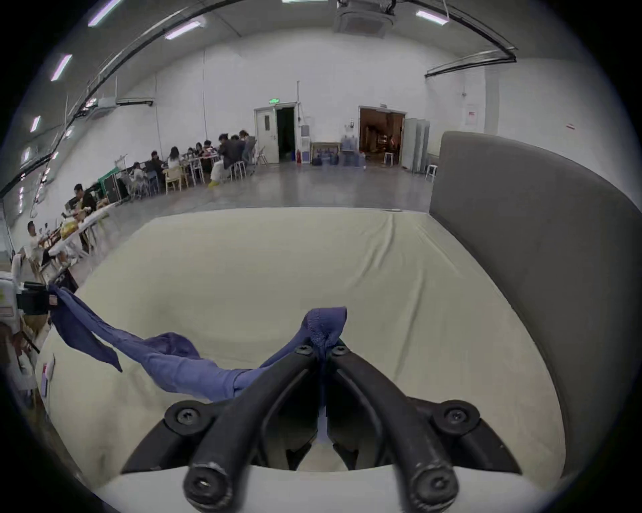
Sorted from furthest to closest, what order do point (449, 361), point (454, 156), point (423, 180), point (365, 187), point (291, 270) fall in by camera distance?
point (423, 180) → point (365, 187) → point (454, 156) → point (291, 270) → point (449, 361)

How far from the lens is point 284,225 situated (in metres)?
0.856

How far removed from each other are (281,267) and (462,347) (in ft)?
1.864

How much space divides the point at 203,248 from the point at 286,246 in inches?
14.51

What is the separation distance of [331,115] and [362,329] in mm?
6684

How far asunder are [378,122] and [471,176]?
6779 millimetres

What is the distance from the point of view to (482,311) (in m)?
0.414

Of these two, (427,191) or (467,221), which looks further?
(427,191)

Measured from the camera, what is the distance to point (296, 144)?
5.572 m

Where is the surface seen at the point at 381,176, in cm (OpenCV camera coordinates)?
(154.4, -203.9, 443.4)

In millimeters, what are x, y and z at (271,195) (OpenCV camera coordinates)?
(-818, -1008, 2987)

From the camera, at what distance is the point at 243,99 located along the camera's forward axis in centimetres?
459.3

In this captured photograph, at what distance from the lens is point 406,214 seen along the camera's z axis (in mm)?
966

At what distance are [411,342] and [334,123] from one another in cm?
667.0

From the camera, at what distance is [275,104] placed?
4815 millimetres

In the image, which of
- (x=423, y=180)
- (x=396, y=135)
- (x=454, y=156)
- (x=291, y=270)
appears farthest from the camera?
(x=396, y=135)

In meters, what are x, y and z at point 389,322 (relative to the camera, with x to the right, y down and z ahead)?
(0.166, 0.159, 0.425)

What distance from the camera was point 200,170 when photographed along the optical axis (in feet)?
13.226

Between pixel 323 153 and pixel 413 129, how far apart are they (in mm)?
3007

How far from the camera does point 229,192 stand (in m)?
3.279

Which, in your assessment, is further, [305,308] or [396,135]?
[396,135]

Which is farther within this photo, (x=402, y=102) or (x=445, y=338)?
(x=402, y=102)

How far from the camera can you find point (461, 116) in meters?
4.541
